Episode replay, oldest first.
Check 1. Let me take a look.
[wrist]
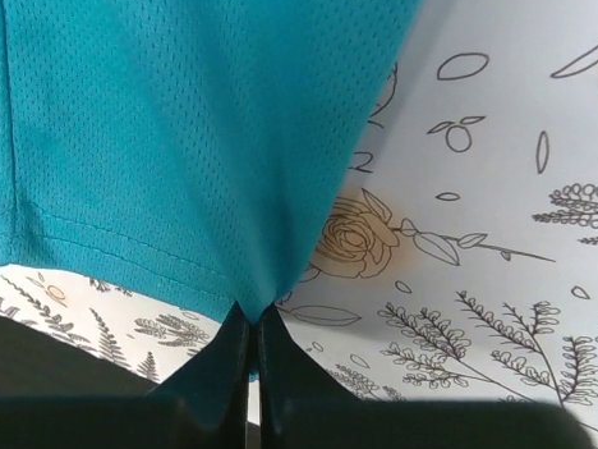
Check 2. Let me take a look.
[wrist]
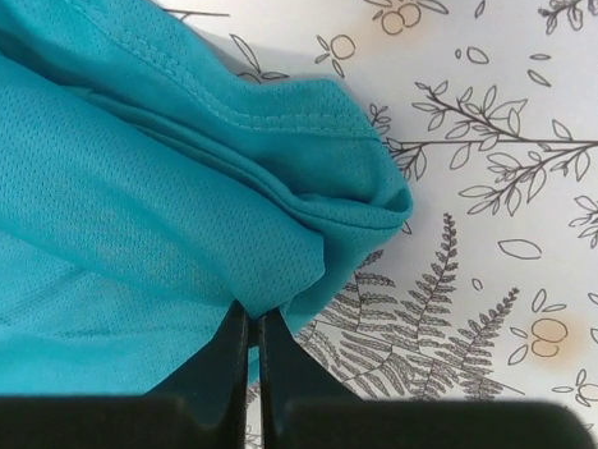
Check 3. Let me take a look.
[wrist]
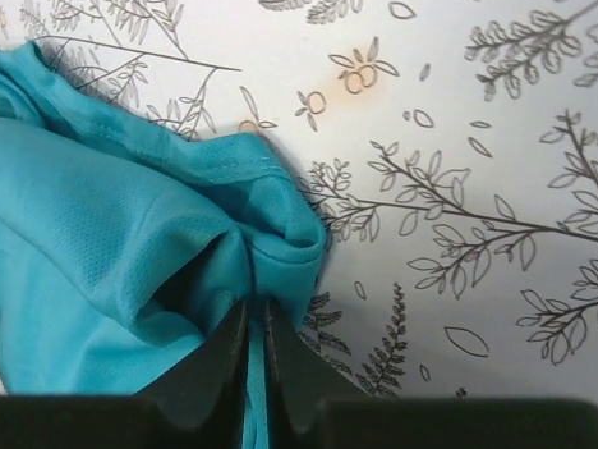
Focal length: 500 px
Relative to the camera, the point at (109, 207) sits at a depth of 15 cm.
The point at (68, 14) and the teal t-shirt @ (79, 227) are 12 cm apart.
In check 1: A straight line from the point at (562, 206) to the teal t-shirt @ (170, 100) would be 8 cm long.
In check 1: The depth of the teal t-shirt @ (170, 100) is 10 cm.
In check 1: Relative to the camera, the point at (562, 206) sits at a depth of 10 cm.
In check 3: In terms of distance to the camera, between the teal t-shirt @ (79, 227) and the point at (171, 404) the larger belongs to the teal t-shirt @ (79, 227).
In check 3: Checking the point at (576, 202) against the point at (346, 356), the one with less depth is the point at (576, 202).
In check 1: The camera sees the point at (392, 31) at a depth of 9 cm.
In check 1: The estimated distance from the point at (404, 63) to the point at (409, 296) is 6 cm.
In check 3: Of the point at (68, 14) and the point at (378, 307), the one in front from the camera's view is the point at (378, 307).
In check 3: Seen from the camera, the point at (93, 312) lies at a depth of 19 cm.
